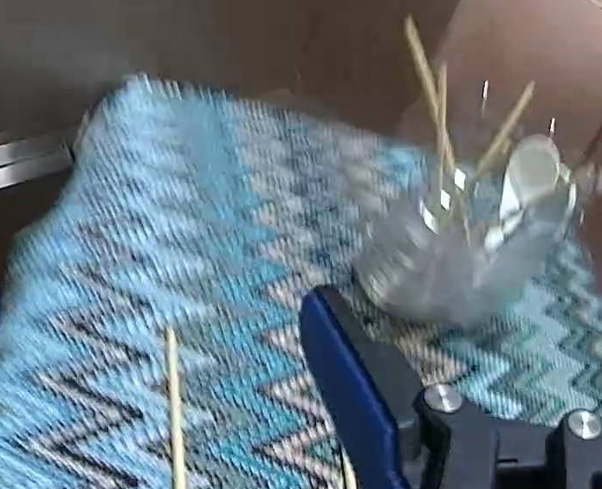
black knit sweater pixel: No black knit sweater in this image.
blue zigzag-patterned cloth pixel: (244, 227)
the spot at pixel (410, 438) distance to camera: 9 cm.
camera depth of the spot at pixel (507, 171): 41 cm.
